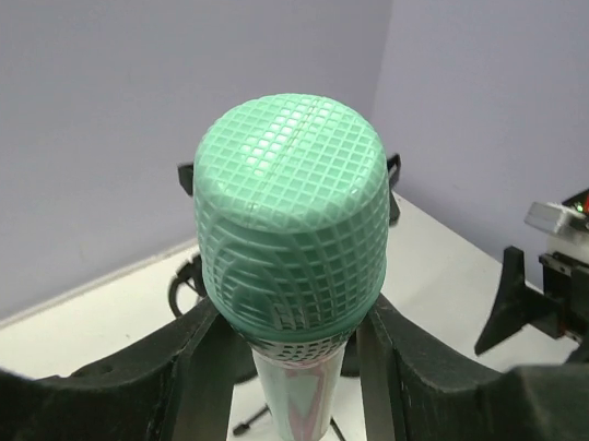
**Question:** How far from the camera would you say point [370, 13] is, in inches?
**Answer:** 32.9

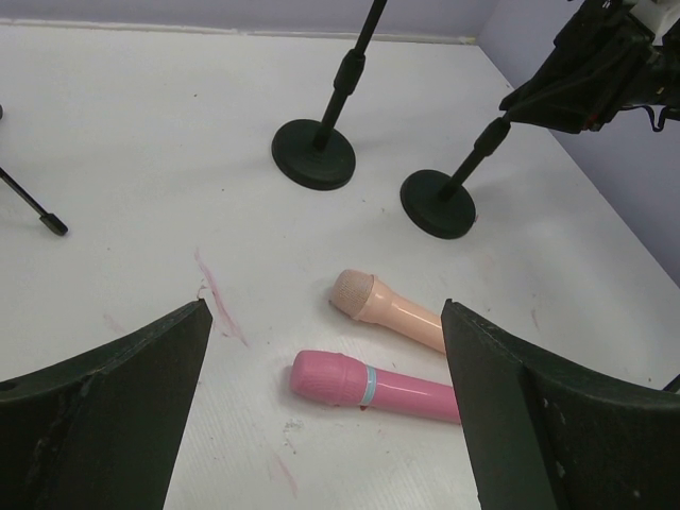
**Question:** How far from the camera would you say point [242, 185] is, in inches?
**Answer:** 18.7

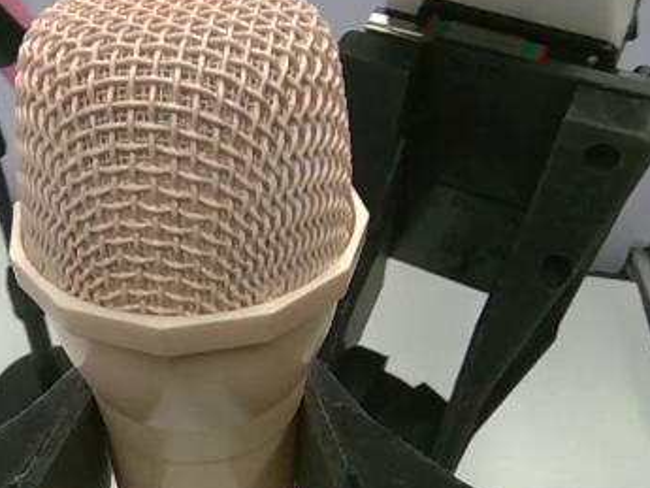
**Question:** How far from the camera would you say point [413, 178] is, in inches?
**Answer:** 9.0

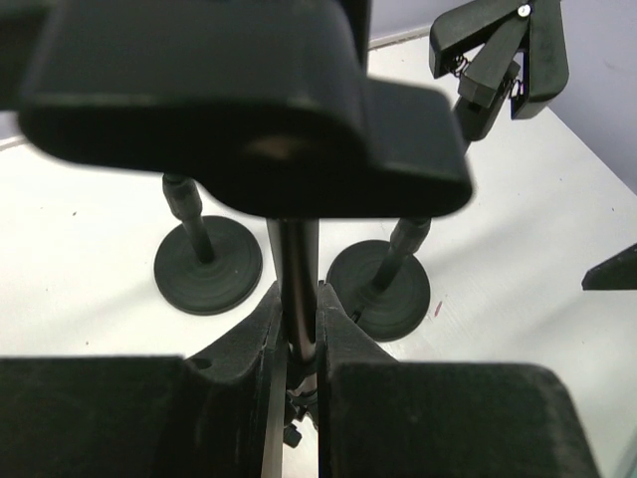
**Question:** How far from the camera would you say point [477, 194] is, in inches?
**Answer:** 19.1

